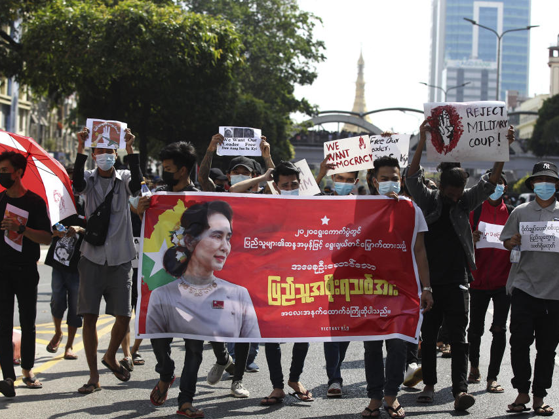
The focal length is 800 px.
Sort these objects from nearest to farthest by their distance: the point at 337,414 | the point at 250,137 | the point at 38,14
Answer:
the point at 337,414, the point at 250,137, the point at 38,14

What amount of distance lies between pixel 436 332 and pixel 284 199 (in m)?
1.64

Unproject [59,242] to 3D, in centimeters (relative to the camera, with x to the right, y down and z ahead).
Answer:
(-221, 33, 810)

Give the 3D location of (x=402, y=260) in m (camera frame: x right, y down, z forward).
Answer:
(0.96, 0.40, 6.32)

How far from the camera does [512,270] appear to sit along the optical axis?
6.73m

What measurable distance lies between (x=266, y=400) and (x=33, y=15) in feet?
68.6

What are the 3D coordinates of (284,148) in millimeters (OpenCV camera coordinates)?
(246, -2846, 37783)

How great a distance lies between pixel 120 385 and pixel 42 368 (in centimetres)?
108

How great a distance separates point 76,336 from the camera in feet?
32.0

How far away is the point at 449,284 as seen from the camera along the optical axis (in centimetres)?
635

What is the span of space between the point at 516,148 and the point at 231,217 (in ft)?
252

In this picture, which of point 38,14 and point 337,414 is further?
point 38,14

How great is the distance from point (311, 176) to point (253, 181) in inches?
47.5

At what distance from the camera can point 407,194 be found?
777 centimetres

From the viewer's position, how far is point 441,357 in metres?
8.81

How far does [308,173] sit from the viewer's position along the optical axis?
8.13m

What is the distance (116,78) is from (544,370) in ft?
64.4

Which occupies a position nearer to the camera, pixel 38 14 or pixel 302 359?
pixel 302 359

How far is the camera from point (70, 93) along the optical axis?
26.6 m

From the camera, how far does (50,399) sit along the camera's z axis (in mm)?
6432

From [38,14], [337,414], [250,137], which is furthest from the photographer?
[38,14]

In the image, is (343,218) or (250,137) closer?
(343,218)

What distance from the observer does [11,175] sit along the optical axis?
6.55 metres
